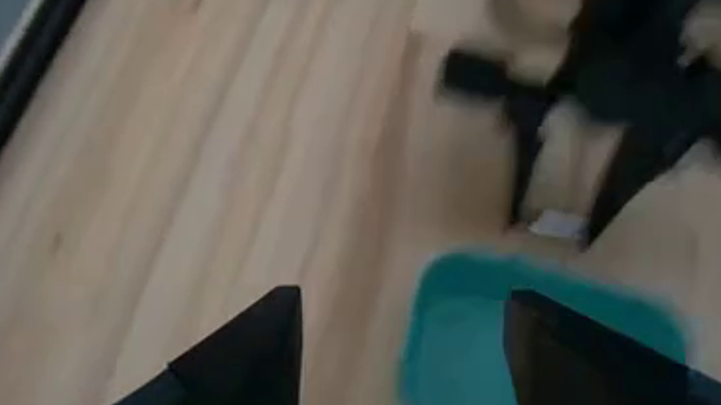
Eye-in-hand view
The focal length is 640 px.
Q: How far away does the spot at pixel (220, 80) sit from the point where this was shot? (Unit: mm) Roughly is fine.
A: 464 millimetres
Q: What's the depth of the spot at pixel (437, 115) in this frame? (Unit: mm) Roughly is fine.
A: 465 millimetres
Q: Determine whether the spot at pixel (510, 107) or the spot at pixel (633, 251) is closer to the camera.
A: The spot at pixel (510, 107)
